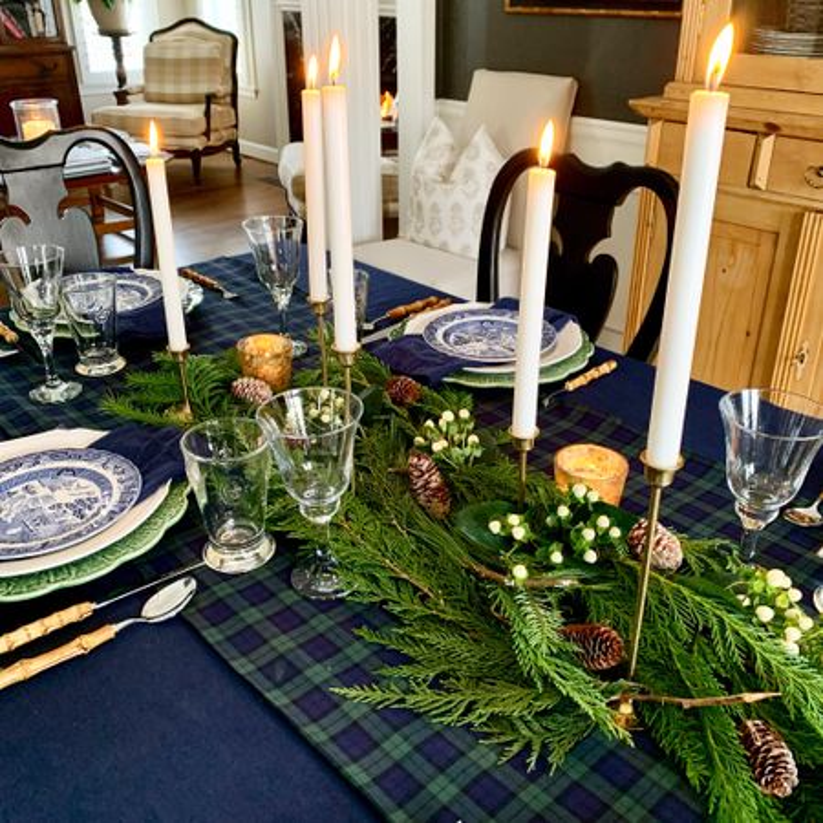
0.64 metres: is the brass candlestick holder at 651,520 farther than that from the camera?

yes

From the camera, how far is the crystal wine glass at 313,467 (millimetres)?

1161 millimetres

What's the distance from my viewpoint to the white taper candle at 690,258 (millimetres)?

923 millimetres

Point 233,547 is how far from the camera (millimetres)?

1222 millimetres

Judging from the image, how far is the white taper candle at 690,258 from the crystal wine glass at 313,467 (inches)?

15.8 inches

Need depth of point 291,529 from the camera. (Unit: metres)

1.222 metres

